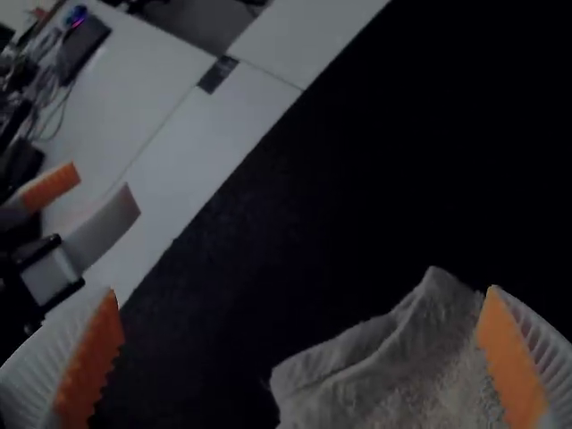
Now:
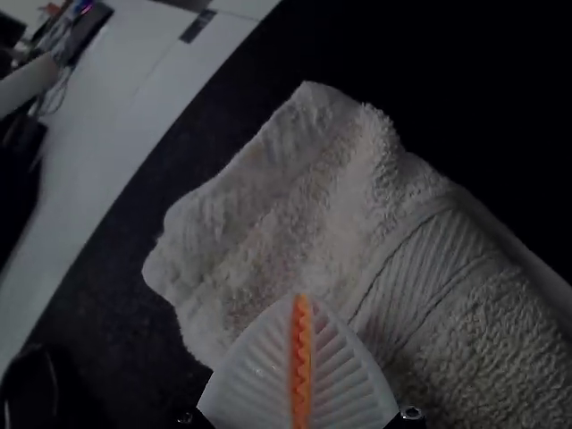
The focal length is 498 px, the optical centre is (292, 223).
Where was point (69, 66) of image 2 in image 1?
[65, 87]
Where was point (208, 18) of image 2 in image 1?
[230, 66]
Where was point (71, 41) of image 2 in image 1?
[65, 57]
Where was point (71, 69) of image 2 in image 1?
[67, 90]
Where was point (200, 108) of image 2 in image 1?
[241, 188]
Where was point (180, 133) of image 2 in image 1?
[221, 213]
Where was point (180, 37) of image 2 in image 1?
[198, 84]
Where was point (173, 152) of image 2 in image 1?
[214, 234]
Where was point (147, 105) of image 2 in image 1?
[166, 159]
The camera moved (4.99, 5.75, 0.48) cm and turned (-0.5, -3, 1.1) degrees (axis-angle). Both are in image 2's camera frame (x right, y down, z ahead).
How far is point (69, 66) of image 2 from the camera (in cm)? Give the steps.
In image 1: (65, 87)
Lens distortion: too large to triangulate
Depth by eye ≈ 102.0 cm
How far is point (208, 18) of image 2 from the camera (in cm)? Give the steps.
In image 1: (230, 66)
Lens distortion: too large to triangulate
Depth by eye ≈ 50.3 cm
